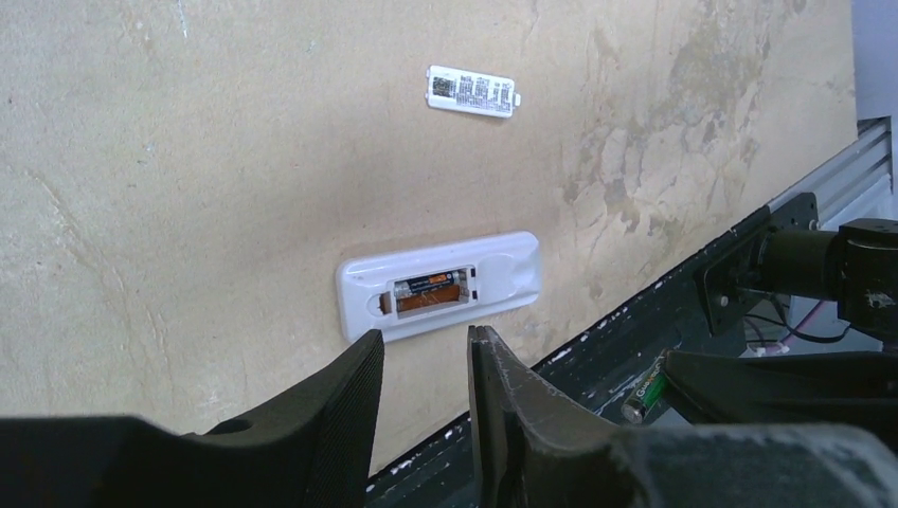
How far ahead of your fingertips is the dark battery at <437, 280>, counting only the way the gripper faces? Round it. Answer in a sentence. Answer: Along the gripper's pointing direction, the dark battery at <437, 280> lies ahead of the fingertips by 8 cm.
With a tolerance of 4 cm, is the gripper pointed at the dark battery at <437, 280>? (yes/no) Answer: no
